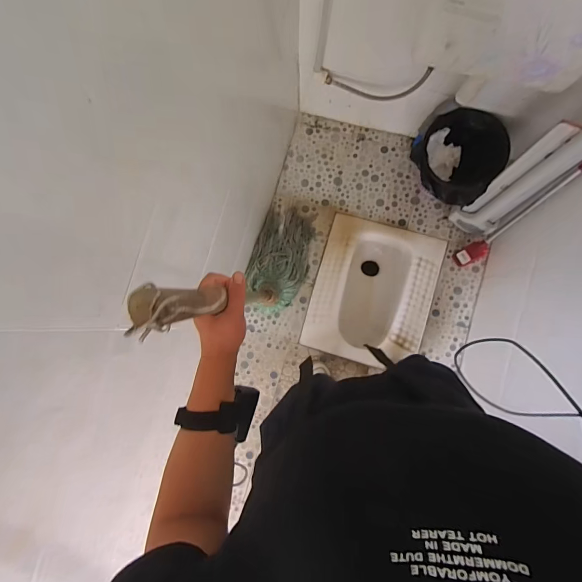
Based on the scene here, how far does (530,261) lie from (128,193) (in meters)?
1.073

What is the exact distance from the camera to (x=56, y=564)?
17.73 inches

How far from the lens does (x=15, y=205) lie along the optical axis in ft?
0.911

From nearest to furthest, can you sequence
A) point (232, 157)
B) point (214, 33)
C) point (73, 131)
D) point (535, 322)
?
point (73, 131) → point (214, 33) → point (535, 322) → point (232, 157)

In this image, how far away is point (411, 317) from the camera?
1272 millimetres

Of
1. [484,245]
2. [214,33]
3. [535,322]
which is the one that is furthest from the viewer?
[484,245]

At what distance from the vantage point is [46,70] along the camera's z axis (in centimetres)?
30.4

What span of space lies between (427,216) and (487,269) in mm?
270

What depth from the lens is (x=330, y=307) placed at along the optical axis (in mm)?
1279

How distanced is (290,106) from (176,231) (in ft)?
2.909

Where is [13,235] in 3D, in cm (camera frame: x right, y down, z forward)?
(-23.7, -4.7, 28.0)

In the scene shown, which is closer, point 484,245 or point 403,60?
point 403,60

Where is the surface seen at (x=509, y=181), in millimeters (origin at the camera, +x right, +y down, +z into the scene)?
(614, -312, 1045)

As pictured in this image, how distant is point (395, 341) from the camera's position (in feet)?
4.126

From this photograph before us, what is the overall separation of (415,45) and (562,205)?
1.853 ft

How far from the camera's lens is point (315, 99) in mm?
1239

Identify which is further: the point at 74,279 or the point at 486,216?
the point at 486,216

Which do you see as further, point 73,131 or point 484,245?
point 484,245

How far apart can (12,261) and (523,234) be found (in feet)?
4.101

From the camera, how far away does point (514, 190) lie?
1056 mm

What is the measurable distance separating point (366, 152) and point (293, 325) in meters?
0.693

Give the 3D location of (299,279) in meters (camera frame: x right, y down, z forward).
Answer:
(0.025, -0.040, 1.248)

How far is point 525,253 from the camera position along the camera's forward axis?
1070 mm
